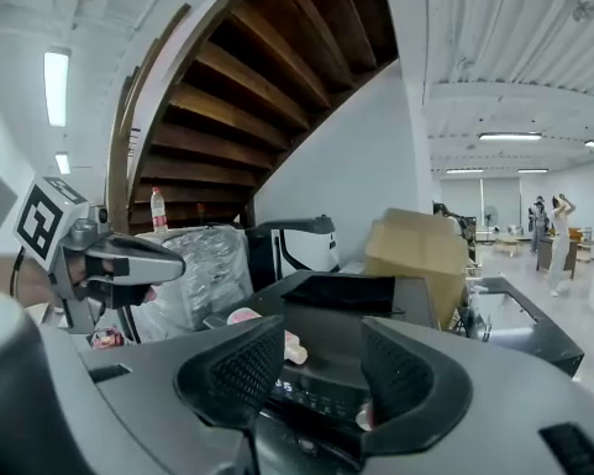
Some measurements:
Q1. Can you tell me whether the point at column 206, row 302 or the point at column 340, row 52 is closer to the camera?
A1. the point at column 206, row 302

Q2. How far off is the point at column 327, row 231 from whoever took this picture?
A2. 140.7 cm

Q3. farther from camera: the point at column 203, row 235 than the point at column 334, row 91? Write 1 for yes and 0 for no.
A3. 0

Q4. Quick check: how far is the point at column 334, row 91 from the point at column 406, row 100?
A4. 65.7 cm

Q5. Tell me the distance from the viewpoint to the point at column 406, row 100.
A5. 119.1 cm

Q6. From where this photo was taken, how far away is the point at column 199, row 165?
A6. 141.4 cm

